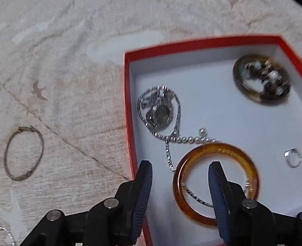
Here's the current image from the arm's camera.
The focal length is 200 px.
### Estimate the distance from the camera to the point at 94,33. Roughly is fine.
Around 287 mm.

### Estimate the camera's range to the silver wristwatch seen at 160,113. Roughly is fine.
Around 204 mm.

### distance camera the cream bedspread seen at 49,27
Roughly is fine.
Around 335 mm.

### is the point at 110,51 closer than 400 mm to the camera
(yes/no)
Yes.

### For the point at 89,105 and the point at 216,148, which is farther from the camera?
The point at 89,105.

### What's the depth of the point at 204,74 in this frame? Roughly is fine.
Around 224 mm.

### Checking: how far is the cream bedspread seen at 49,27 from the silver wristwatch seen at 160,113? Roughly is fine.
Around 323 mm.

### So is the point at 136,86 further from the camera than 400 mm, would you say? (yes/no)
No.

